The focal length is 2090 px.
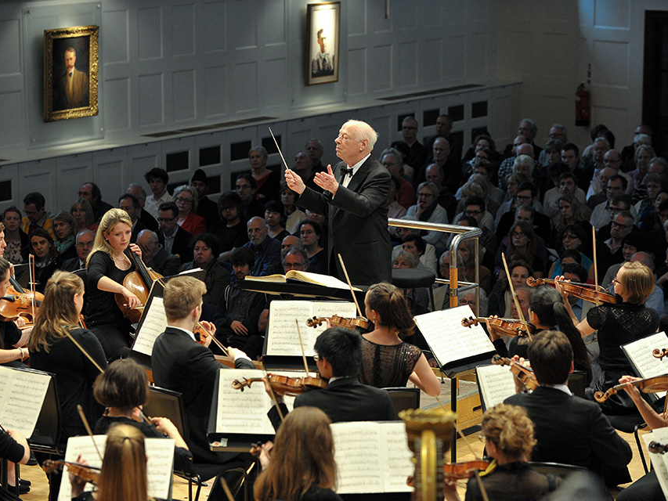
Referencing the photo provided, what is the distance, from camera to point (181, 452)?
7.26m

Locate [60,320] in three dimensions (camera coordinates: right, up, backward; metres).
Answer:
(-1.12, -0.29, -8.56)

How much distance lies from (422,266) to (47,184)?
5.28 m

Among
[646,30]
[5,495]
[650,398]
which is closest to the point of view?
[5,495]

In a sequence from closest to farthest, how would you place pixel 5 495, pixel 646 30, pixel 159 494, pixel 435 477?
pixel 435 477, pixel 159 494, pixel 5 495, pixel 646 30

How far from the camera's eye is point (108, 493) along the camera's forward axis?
227 inches

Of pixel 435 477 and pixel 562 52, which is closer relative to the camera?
pixel 435 477

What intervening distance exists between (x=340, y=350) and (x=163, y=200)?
12.0m

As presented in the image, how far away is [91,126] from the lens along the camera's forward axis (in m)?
20.7

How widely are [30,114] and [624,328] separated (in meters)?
10.9

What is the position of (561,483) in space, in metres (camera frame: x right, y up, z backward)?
(0.69, -0.71, -6.37)

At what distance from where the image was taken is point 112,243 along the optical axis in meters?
10.4

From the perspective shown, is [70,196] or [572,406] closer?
[572,406]

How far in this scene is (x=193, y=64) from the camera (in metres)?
22.3

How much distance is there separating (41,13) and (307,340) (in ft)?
36.8

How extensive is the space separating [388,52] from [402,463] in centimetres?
1980

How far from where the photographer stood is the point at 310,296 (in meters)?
9.86

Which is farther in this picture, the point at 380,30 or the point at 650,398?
the point at 380,30

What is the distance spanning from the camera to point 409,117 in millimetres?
24093

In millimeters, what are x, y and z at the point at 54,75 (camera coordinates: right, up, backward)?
(-2647, 1657, -19815)

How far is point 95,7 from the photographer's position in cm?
2039

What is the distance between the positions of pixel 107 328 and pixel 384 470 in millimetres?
3870

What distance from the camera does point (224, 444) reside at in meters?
7.63
